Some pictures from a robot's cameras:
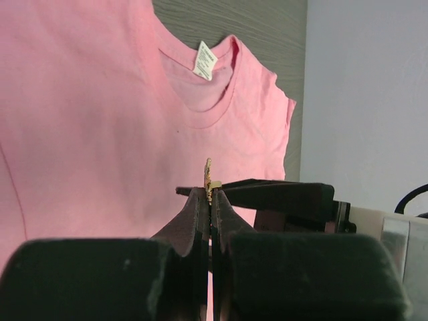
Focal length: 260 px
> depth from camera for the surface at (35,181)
15.5 cm
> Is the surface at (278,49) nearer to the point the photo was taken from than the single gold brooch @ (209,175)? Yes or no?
no
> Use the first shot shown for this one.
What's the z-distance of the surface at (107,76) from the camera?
19.2 cm
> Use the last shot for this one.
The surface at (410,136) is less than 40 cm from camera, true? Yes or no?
no
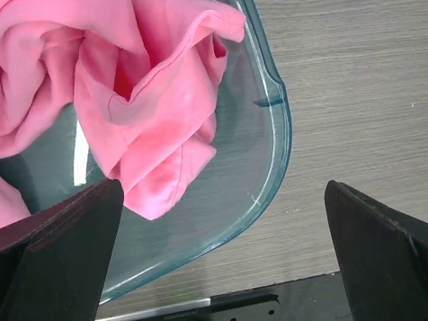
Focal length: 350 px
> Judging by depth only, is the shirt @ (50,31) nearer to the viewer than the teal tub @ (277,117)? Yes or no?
yes
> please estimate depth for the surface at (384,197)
34.5 cm
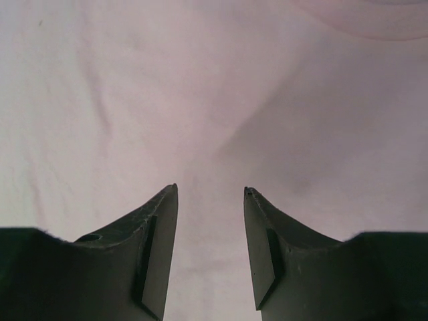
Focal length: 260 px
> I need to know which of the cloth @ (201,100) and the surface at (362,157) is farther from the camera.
the cloth @ (201,100)
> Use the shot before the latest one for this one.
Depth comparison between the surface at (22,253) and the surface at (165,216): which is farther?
the surface at (165,216)
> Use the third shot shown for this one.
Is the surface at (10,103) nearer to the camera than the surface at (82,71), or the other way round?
the surface at (82,71)
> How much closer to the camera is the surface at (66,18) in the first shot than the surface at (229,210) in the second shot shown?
16.1 cm
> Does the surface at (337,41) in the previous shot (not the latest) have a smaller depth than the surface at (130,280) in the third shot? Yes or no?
no
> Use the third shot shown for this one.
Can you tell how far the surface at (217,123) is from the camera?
19.3 cm
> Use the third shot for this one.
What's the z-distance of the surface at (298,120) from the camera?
17.1 cm
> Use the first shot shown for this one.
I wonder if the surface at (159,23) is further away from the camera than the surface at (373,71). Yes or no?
no
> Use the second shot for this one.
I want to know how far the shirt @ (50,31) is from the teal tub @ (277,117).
12.6 cm
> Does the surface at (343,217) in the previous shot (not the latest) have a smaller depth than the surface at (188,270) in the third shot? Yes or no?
yes
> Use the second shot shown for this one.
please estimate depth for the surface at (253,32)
18.6 cm
